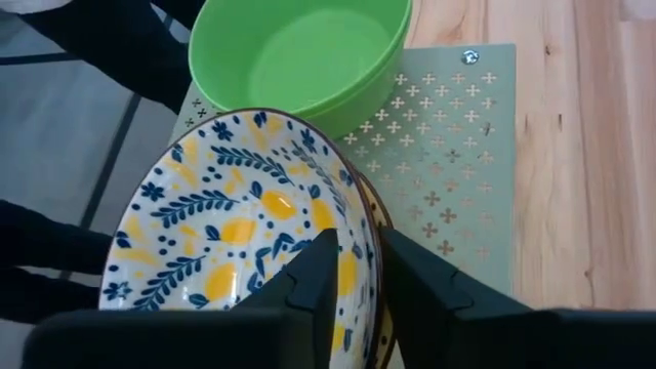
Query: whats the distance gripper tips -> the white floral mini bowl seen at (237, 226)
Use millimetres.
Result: about 63 mm
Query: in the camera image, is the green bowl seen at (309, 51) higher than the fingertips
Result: yes
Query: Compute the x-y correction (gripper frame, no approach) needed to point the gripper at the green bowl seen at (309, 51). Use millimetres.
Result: 24 mm left; 65 mm up
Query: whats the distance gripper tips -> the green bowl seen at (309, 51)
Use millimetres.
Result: about 144 mm
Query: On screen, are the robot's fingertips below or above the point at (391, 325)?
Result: above
